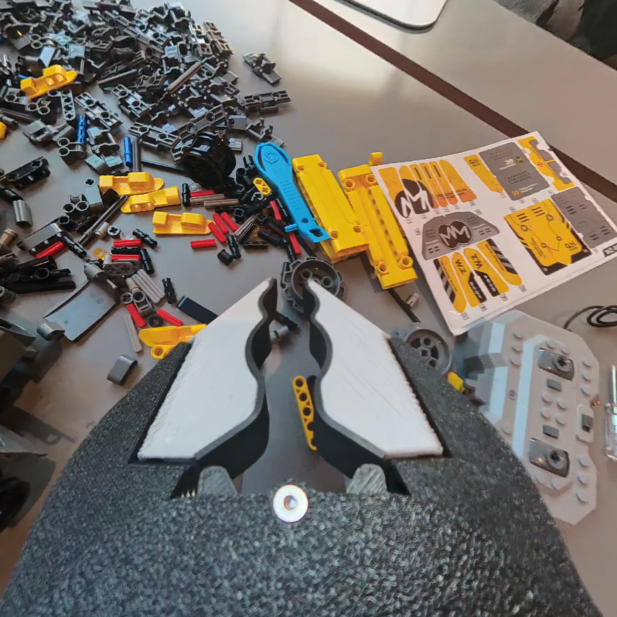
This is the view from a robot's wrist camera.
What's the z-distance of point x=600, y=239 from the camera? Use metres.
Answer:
roughly 0.253 metres
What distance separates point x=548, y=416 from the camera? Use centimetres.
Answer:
roughly 15.4 centimetres
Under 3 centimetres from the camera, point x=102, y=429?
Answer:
no
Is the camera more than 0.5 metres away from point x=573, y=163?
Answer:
no
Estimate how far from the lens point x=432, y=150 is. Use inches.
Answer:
roughly 10.2 inches
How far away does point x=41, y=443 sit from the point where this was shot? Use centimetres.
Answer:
roughly 14.4 centimetres
